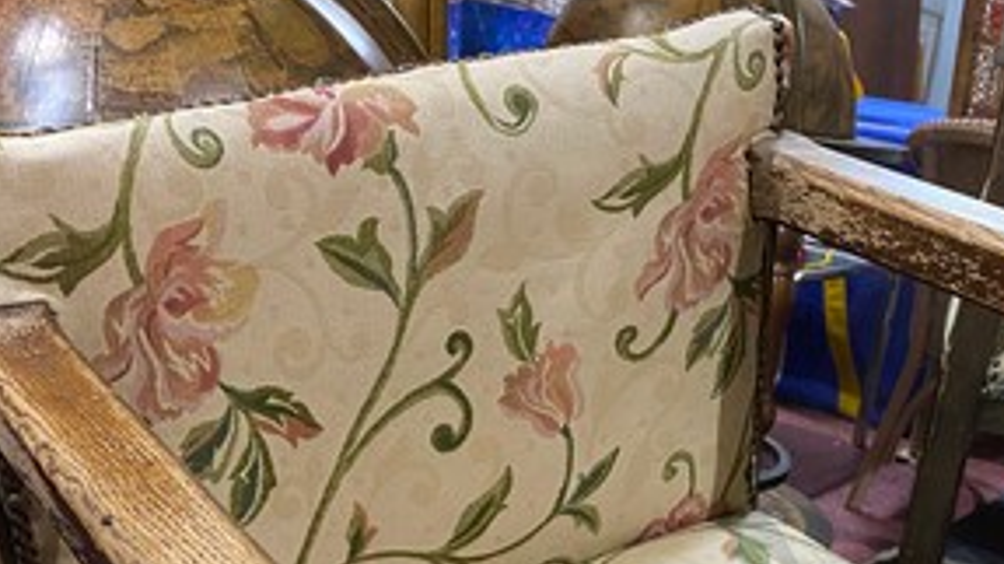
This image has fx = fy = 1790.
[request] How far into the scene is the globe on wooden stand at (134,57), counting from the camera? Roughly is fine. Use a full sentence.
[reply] From where the picture was taken, the globe on wooden stand at (134,57) is about 134 centimeters away.
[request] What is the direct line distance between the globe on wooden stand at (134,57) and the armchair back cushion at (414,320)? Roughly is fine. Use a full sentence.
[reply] distance from the globe on wooden stand at (134,57) to the armchair back cushion at (414,320) is roughly 46 centimeters
